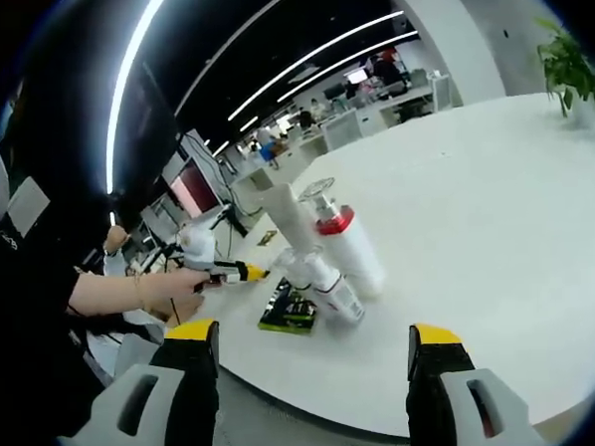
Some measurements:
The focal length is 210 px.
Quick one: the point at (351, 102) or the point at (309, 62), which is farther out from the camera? It would be the point at (309, 62).
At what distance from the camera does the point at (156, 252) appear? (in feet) 4.2 feet from the camera.
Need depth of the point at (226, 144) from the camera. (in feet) 16.8 feet, roughly.
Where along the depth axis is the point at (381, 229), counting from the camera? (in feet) Somewhere near 1.2 feet.
